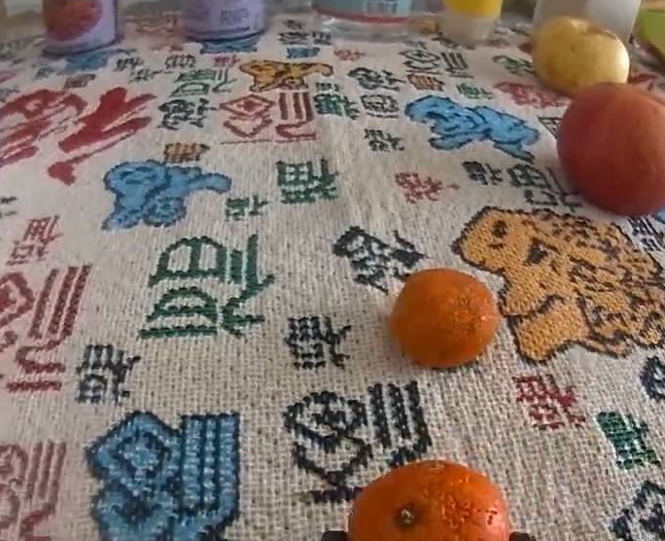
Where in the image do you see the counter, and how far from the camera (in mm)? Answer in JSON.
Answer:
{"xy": [197, 297], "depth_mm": 207}

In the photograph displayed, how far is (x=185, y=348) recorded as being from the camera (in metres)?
0.187

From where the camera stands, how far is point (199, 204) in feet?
0.821

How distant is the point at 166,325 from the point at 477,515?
0.129 meters

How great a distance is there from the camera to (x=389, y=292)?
210mm

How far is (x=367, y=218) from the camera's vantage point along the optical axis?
244 mm

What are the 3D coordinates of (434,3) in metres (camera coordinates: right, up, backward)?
(0.073, 0.220, -0.450)

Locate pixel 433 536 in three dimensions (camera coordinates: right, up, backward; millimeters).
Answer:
(17, -46, -96)

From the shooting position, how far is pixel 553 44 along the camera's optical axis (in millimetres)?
370

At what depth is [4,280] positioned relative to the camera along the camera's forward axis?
0.213 m

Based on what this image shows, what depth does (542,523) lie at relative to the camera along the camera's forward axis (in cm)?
14.1

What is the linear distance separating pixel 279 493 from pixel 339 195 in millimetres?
142

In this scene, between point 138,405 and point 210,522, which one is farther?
point 138,405

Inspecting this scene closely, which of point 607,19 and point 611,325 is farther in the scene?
point 607,19

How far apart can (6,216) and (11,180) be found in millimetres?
35

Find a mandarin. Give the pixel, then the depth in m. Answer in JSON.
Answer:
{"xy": [430, 539], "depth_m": 0.095}

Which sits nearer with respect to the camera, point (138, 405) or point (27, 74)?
point (138, 405)

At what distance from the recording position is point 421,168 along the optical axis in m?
0.282

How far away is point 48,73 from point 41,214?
0.201 metres
